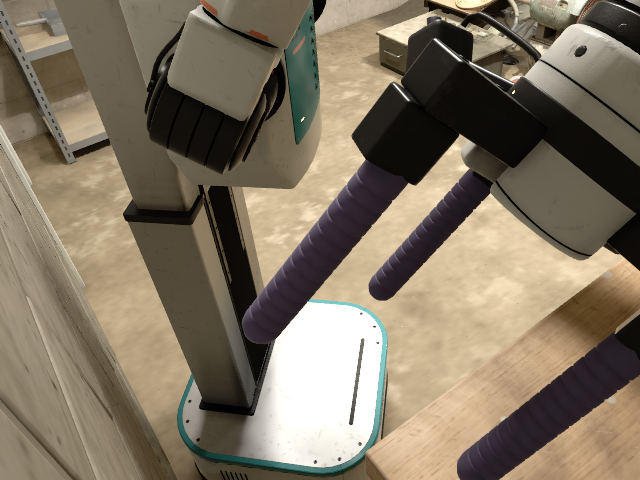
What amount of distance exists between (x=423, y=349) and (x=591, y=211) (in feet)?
5.170

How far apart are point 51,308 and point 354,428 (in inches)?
33.79

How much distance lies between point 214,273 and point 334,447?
514 millimetres

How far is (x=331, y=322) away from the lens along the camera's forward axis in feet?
4.844

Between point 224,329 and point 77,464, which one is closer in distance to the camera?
point 77,464

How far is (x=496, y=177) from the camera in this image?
0.218m

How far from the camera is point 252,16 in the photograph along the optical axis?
1.625 feet

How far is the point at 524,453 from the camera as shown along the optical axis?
21.8 centimetres

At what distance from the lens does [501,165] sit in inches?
8.43

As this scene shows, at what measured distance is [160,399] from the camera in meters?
1.640

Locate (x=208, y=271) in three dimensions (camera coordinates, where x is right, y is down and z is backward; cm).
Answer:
(-20.3, 5.7, -97.3)

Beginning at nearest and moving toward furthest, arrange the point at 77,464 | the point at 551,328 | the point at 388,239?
the point at 77,464
the point at 551,328
the point at 388,239

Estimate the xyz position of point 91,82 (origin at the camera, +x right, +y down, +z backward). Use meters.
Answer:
(-0.319, -0.220, -0.748)

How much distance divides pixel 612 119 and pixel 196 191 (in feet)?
2.632

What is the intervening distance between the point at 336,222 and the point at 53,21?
286.3 centimetres

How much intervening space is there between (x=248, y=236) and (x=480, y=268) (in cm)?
105.3

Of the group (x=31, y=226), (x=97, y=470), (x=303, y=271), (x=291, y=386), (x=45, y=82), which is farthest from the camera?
(x=45, y=82)

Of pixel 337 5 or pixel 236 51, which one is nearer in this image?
pixel 236 51

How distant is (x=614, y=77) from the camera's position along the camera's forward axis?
6.70 inches

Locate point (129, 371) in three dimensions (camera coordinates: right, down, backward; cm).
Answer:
(-61.3, 42.3, -172.3)

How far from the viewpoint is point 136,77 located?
730 millimetres

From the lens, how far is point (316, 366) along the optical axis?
1.376 metres

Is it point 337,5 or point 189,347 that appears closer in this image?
point 189,347
